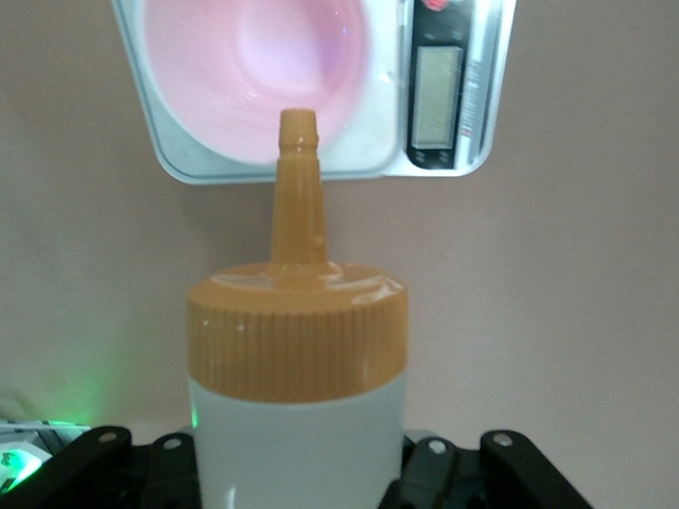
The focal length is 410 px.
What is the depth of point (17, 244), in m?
0.326
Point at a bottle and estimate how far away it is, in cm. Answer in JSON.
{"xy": [298, 336], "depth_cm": 8.0}
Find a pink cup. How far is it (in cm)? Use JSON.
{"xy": [229, 63], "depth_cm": 20.2}
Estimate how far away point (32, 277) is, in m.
0.343
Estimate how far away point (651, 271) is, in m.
0.305
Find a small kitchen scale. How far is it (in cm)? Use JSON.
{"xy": [399, 76], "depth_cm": 21.5}
